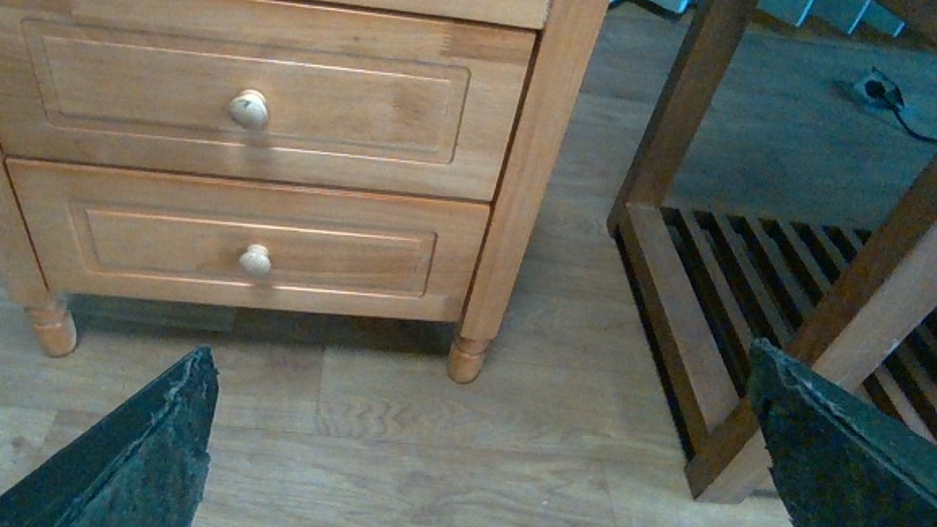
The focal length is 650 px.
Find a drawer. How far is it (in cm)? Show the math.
Position in the image: (114, 232)
Opposite edges: (27, 224), (474, 266)
Apparent size = √((474 - 27)² + (266 - 224)²) = 449 px
Real size ≈ 37.0 cm
Distance from the camera = focal length × real size / apparent size = 650 × 37.0 / 449 = 53.6 cm
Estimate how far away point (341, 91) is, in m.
0.445
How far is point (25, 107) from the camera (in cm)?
44.9
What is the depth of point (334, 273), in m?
0.566
